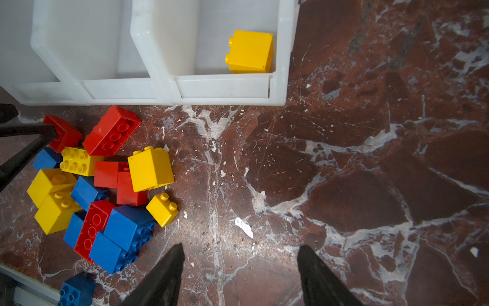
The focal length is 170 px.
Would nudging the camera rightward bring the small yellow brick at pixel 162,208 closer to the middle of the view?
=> No.
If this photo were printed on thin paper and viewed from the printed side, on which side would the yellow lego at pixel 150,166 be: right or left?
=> Left.
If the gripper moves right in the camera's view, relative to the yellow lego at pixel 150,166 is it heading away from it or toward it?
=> Away from it.
